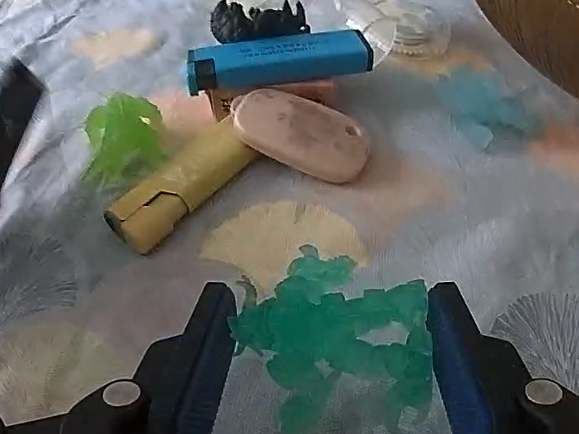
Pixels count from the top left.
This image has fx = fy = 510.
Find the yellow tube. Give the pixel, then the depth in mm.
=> (177, 193), 178 millimetres
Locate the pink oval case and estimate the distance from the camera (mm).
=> (304, 133), 197 millimetres
